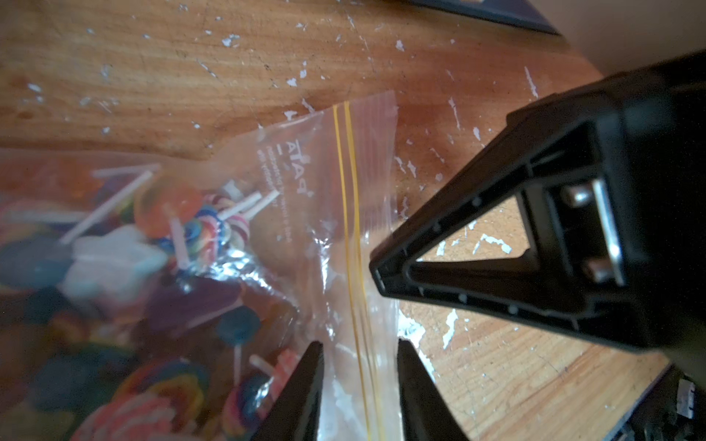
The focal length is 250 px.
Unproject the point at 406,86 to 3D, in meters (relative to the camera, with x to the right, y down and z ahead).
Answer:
(0.032, -0.077, 0.162)

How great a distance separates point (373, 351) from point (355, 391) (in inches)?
0.77

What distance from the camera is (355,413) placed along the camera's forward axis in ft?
0.417

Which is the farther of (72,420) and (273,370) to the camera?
(273,370)

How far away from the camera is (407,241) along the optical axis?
3.68 inches

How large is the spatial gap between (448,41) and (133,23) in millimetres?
184

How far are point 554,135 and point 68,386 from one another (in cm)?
15.5

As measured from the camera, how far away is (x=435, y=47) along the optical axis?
0.574ft

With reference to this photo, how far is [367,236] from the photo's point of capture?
5.49 inches

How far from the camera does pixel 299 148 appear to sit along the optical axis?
129mm

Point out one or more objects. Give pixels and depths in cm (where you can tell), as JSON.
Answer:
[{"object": "yellow zip strip", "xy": [351, 191]}, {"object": "small multicoloured lollipop candies", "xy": [206, 228], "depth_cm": 9.7}]

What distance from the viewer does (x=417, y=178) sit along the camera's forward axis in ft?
0.518

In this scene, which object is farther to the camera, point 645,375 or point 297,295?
point 645,375

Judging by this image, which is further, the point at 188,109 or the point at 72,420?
the point at 188,109

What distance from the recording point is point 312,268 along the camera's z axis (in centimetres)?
12.5

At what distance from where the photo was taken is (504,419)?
0.168m

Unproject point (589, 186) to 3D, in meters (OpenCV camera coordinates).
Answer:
(0.065, -0.007, 0.069)

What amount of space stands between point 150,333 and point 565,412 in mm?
280
